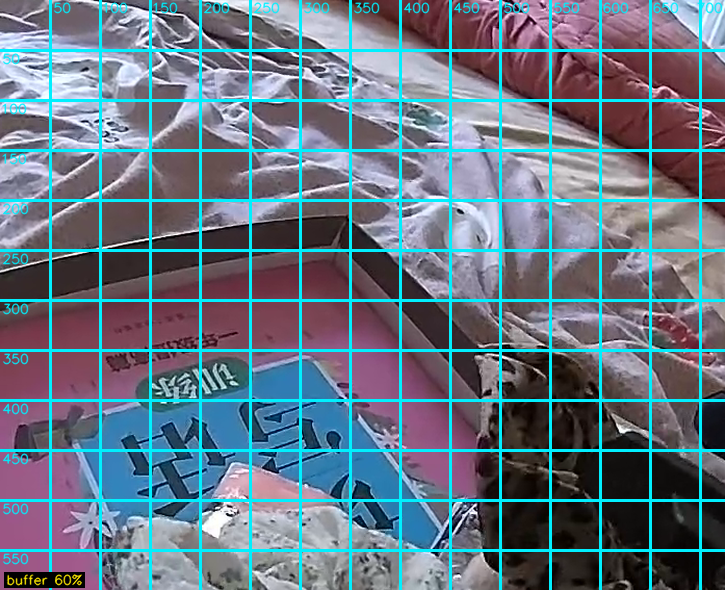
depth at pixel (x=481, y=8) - 84.0 cm.
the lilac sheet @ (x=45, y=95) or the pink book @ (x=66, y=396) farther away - The lilac sheet.
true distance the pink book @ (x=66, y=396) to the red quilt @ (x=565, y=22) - 81.6 cm.
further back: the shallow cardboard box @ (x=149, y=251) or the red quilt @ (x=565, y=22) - The red quilt.
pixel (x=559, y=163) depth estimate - 62.5 cm.
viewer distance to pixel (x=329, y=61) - 67.6 cm.
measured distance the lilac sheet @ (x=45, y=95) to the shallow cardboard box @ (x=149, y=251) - 28.6 cm.
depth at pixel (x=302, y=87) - 53.0 cm.
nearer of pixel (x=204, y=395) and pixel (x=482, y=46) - Pixel (x=204, y=395).
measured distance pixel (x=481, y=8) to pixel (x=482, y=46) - 7.2 cm.
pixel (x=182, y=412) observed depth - 24.2 cm.
